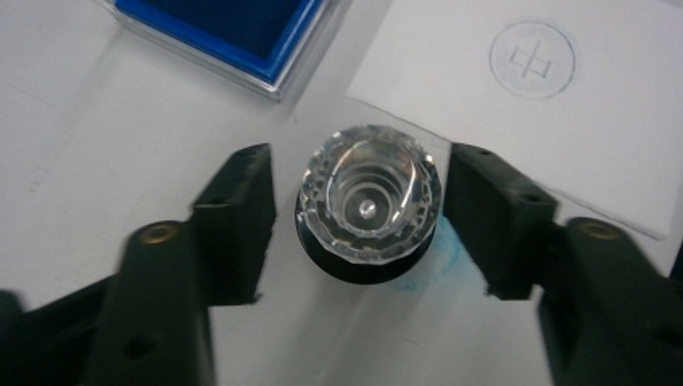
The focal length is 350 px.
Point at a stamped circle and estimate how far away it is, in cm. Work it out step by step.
Location: (532, 58)
Opposite edges: (490, 60), (574, 60)
Span in pixels = 574 - 490 = 84 px
Actual span ~ 3.9 cm
Distance = focal length * actual span / span in pixels = 350 * 3.9 / 84 = 16.2 cm
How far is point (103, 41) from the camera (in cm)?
16.8
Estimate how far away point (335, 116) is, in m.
0.160
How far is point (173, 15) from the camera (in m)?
0.154
